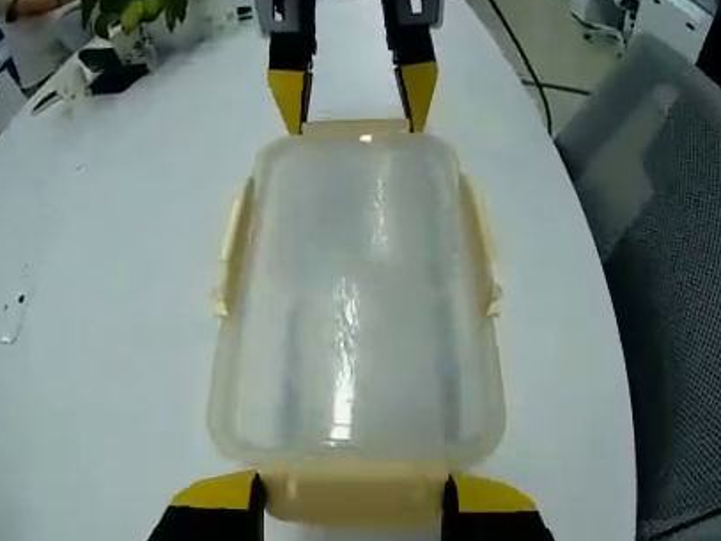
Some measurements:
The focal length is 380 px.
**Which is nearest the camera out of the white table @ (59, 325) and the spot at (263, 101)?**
the white table @ (59, 325)

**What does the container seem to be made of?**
It seems to be made of translucent plastic.

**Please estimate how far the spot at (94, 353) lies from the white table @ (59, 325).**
7 centimeters

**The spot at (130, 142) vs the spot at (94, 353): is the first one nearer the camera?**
no

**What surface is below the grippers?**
A smooth white tabletop

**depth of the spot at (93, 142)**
44 centimeters

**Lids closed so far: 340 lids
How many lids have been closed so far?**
So far, 340 lids have been closed.

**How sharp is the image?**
The image is rather soft and slightly blurry.

